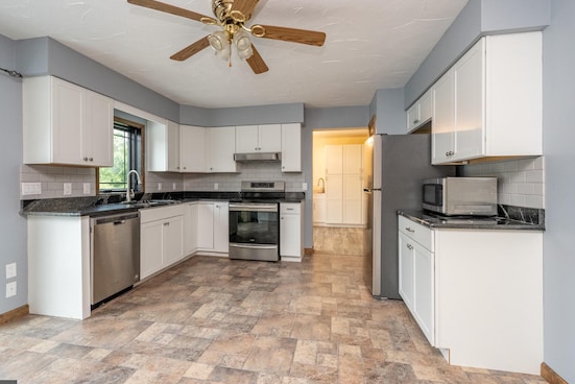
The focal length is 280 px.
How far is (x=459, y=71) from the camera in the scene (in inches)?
81.4

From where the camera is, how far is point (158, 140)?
4.07m

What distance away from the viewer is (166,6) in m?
1.48

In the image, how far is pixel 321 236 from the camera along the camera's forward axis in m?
6.14

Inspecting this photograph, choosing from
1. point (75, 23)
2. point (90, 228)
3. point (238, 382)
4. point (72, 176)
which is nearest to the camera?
point (238, 382)

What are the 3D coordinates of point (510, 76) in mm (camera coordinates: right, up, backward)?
(1391, 724, -1757)

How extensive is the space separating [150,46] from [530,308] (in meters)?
3.44

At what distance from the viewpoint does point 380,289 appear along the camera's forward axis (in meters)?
2.88

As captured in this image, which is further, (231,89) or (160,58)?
(231,89)

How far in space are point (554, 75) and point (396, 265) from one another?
190 centimetres

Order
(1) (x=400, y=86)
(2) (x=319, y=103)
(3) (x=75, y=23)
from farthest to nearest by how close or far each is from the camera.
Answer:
(2) (x=319, y=103) → (1) (x=400, y=86) → (3) (x=75, y=23)

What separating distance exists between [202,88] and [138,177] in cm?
155

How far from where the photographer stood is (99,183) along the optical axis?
330cm

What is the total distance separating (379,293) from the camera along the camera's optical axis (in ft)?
9.45

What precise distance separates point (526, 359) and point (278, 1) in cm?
276

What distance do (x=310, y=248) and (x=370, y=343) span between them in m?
2.57

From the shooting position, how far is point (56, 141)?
2.39 metres

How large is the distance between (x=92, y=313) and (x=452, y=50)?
3704 millimetres

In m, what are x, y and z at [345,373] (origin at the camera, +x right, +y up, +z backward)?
(0.36, -1.11, -1.77)

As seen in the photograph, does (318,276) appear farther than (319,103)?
No

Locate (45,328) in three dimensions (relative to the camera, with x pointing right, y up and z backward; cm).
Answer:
(-195, -109, -223)

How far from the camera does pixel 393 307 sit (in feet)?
8.91

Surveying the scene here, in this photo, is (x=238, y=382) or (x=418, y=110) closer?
(x=238, y=382)
